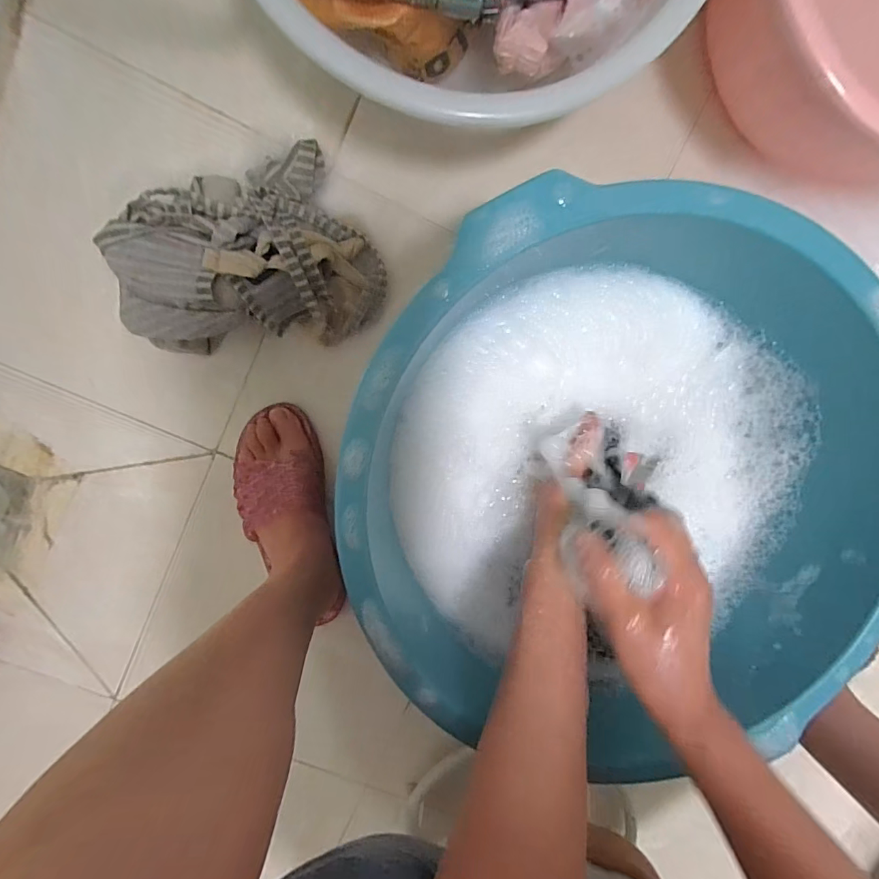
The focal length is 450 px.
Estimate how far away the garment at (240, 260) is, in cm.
40.0
